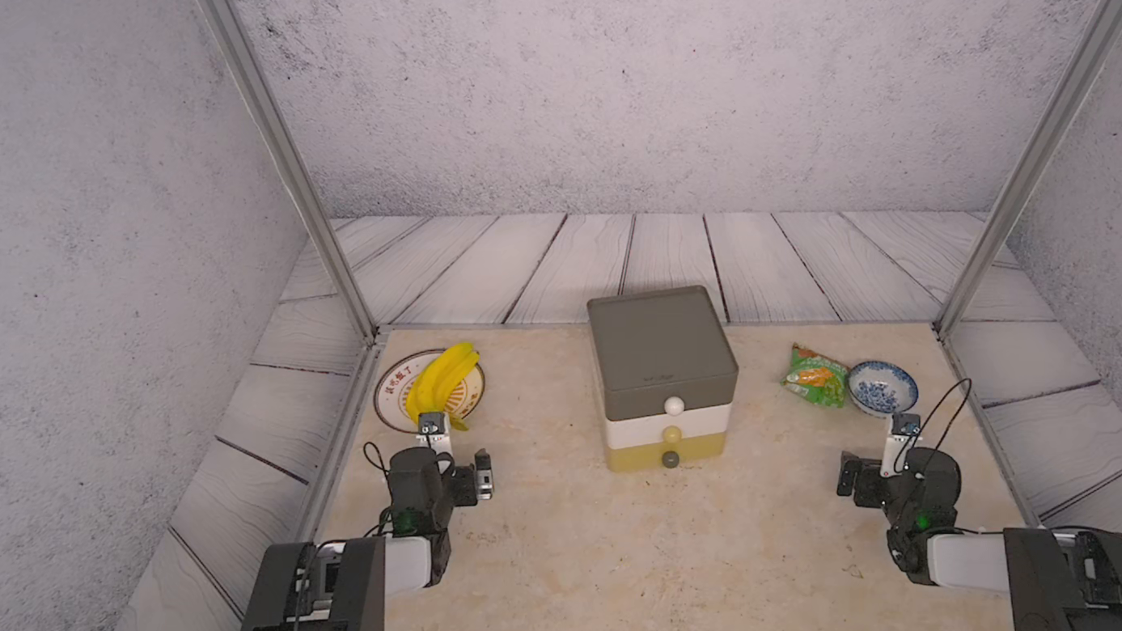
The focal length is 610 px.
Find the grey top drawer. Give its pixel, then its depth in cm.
(660, 352), 91.1 cm
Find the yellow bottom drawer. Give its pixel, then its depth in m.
(672, 454), 0.998 m
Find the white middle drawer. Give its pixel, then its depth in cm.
(697, 422), 94.5 cm
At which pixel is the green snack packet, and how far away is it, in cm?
(816, 378), 108.3 cm
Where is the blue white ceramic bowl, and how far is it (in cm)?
(875, 387), 111.7 cm
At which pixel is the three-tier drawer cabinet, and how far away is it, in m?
(665, 362), 0.896 m
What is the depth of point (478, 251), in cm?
113.7
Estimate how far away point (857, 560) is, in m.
0.922
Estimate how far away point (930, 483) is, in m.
0.728
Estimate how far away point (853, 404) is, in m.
1.065
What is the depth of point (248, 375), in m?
0.882
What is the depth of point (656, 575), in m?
0.907
